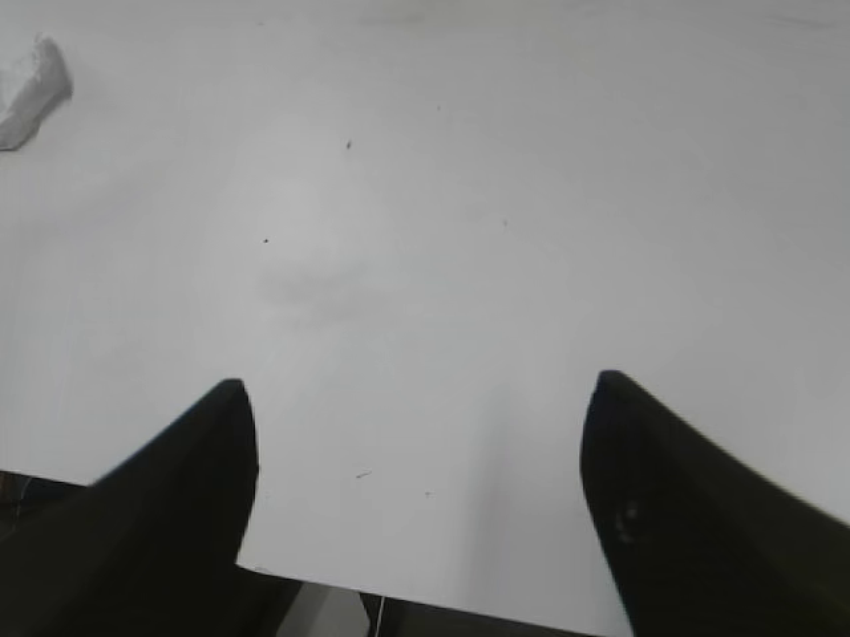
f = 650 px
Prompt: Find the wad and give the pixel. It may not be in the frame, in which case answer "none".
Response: (29, 90)

